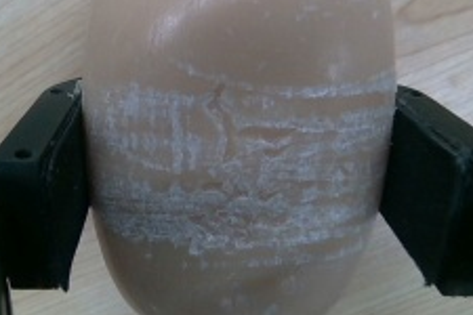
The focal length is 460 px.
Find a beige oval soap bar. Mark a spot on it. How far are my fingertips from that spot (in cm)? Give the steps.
Where the fingertips would meet: pixel (223, 113), depth ~ 11.2 cm
Beige oval soap bar: pixel (240, 82), depth ~ 7.1 cm
Forward = object depth - fingertip depth = 7.1 - 11.2 = -4.1 cm
Right of the fingertips ~ -0.1 cm
Down from the fingertips ~ -0.5 cm
Straight-line distance = sqrt(forward**2 + right**2 + down**2) = sqrt((-4.1)**2 + (-0.1)**2 + (-0.5)**2) = 4.1 cm
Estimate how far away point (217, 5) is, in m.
0.069
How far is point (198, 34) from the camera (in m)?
0.070
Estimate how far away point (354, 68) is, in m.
0.074
